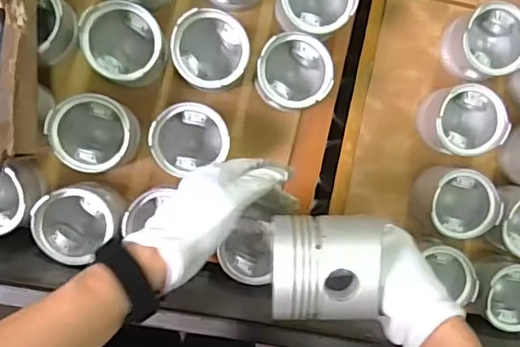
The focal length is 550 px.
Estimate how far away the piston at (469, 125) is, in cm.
68.1
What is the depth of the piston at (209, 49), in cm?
63.8
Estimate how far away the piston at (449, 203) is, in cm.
69.2
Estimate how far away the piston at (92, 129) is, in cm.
63.0
